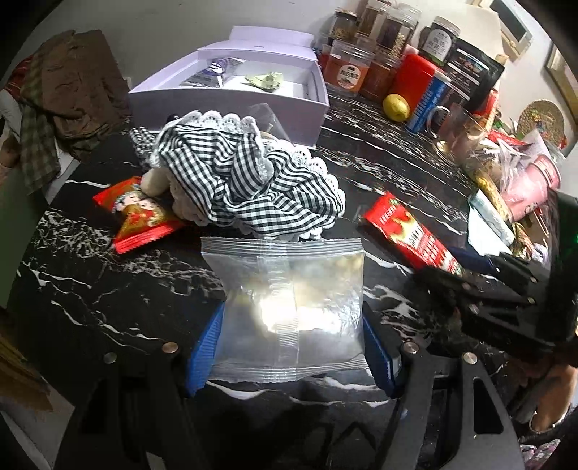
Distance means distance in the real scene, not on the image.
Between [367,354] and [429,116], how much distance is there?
41.7 cm

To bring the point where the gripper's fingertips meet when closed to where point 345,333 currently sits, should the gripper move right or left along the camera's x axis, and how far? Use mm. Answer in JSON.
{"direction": "right", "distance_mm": 30}

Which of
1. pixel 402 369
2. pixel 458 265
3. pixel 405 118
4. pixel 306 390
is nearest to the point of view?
pixel 402 369

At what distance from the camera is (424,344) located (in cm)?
14.4

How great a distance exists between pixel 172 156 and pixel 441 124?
44.6 centimetres

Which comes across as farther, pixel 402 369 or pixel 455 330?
pixel 455 330

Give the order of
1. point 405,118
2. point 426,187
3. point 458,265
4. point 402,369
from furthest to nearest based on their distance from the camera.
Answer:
point 405,118 → point 426,187 → point 458,265 → point 402,369

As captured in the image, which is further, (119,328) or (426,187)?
(426,187)

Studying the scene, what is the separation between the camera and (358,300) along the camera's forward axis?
4.40 inches

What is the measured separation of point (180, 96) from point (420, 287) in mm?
298

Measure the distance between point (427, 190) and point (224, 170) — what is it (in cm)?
26.7

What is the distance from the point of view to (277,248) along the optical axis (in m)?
0.114

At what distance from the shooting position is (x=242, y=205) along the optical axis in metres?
0.110

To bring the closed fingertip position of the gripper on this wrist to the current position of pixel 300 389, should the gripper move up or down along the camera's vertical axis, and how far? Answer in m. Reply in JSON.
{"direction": "down", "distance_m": 0.054}

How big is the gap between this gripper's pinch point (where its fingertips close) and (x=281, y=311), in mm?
25

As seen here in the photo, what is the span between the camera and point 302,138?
22.2 centimetres

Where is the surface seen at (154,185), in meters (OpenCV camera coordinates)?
(-0.087, -0.038, 0.121)

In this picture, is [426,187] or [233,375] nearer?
[233,375]

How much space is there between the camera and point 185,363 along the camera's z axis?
6.6cm

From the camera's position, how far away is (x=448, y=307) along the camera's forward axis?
166 mm

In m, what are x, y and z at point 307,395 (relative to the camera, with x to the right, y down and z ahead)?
(0.012, 0.094, 0.114)

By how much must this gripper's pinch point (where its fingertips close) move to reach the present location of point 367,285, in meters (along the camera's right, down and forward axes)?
(0.061, -0.003, 0.031)

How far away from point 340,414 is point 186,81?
0.415m

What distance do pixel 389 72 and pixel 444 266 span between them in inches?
16.19

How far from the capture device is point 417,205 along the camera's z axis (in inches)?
8.93

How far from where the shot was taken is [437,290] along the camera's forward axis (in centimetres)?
15.9

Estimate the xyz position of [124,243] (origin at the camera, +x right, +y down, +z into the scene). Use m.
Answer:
(-0.106, 0.000, 0.116)
